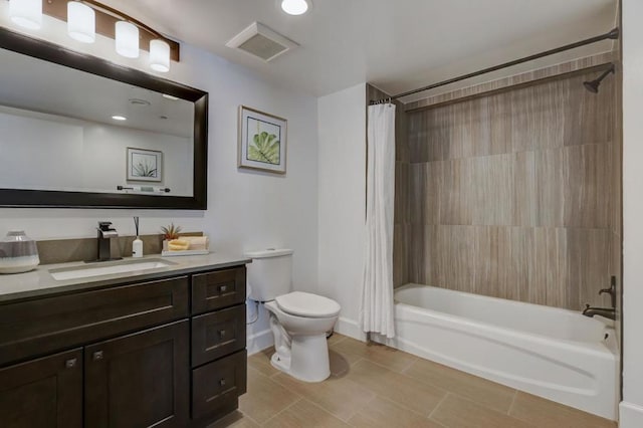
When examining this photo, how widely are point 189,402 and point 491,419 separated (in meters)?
1.58

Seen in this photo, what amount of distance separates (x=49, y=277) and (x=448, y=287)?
2.87 metres

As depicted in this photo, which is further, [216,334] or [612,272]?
[612,272]

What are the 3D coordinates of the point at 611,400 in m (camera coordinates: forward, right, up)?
(1.62, 1.55, -1.00)

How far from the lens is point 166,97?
1.91 m

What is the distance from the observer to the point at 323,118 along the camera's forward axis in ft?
9.55

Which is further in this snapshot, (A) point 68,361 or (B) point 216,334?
(B) point 216,334

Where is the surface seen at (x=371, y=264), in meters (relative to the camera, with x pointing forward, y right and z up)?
(2.50, 0.41, -0.42)

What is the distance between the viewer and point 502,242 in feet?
8.44

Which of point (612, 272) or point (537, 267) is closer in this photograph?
point (612, 272)

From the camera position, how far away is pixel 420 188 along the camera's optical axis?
3.05 metres

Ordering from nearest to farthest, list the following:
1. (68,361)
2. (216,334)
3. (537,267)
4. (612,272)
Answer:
1. (68,361)
2. (216,334)
3. (612,272)
4. (537,267)

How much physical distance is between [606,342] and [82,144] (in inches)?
125

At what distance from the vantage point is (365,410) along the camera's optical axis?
5.61 feet

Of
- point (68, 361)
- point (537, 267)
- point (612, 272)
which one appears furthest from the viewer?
point (537, 267)

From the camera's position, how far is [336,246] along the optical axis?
2828 mm

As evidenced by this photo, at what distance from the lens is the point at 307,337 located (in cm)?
202

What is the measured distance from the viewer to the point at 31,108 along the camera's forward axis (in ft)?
4.75

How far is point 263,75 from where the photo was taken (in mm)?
2420

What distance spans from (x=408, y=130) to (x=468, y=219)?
108 centimetres

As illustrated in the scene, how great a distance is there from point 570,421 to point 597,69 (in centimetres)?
218

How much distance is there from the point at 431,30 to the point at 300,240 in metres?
1.87

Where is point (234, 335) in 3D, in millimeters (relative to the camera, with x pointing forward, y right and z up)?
(1623, -467, -651)
